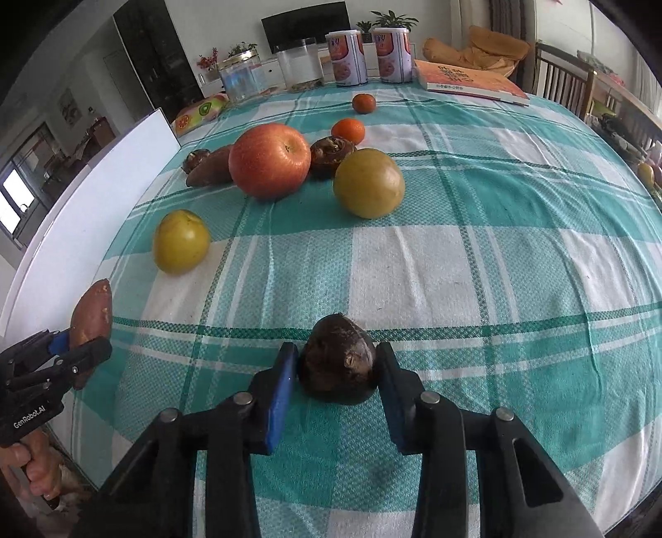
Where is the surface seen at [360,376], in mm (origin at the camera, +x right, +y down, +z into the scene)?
(11, 38, 101)

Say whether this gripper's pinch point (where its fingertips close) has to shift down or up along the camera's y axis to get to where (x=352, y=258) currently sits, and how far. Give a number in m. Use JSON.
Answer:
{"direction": "up", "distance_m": 0.054}

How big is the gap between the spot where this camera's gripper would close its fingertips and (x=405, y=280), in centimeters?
5.9

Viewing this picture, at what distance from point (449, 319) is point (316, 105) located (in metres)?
0.371

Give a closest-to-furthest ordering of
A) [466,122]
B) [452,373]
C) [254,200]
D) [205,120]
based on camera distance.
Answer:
[452,373] → [254,200] → [466,122] → [205,120]

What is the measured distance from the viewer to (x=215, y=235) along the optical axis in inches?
7.80

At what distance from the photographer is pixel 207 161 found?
22.1cm

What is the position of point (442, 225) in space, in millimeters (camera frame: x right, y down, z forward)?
(75, -42, 164)

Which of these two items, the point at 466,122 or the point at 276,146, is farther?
the point at 466,122

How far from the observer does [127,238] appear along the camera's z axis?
9.56 inches

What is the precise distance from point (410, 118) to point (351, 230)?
20.6cm

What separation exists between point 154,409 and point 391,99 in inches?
18.12

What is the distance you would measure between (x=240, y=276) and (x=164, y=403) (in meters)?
0.106

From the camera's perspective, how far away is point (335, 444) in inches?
4.19

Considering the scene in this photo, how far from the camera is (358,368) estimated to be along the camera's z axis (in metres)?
0.101

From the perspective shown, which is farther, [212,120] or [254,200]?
[212,120]

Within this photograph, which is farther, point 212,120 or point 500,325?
point 212,120

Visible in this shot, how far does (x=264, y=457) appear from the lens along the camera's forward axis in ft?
0.349

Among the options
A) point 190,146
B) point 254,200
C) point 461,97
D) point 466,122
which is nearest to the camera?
point 254,200

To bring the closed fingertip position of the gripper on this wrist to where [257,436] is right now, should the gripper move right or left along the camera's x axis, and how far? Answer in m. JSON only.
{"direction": "left", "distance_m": 0.025}

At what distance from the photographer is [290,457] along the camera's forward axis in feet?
0.345

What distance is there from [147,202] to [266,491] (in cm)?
37.2

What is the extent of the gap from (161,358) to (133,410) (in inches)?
2.02

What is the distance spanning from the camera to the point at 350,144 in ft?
0.658

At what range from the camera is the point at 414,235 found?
0.164m

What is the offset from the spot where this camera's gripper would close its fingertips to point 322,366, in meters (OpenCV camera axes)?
(-0.006, -0.002, -0.026)

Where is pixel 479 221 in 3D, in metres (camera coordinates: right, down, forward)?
(0.105, -0.046, 0.161)
